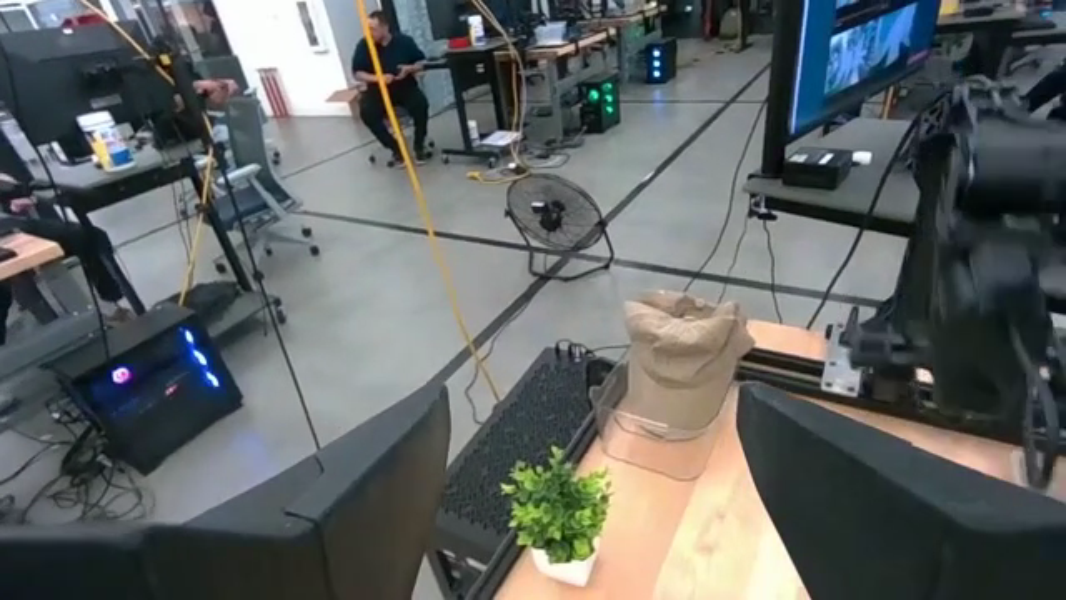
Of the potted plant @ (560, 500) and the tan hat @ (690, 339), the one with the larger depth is the tan hat.
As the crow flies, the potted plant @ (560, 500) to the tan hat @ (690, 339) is 28.8cm.
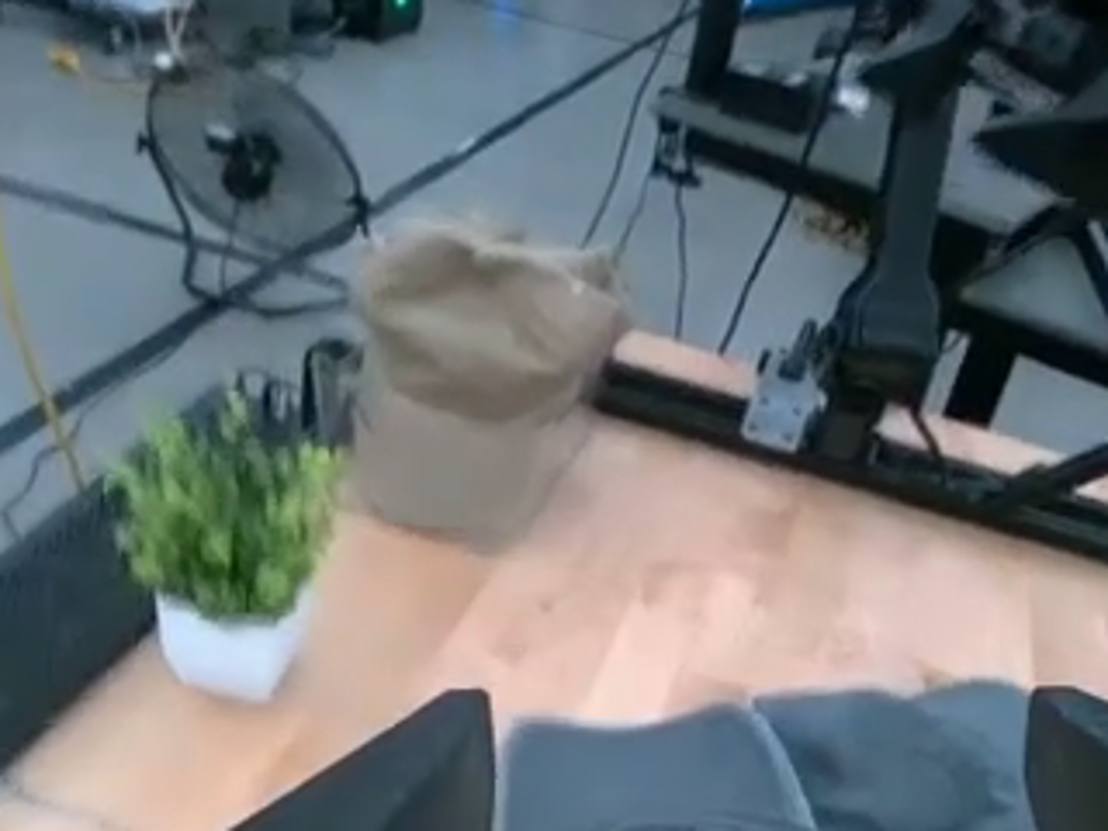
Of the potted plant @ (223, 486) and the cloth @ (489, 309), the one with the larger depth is the cloth.
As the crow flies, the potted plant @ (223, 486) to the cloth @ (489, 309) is 27.0cm.
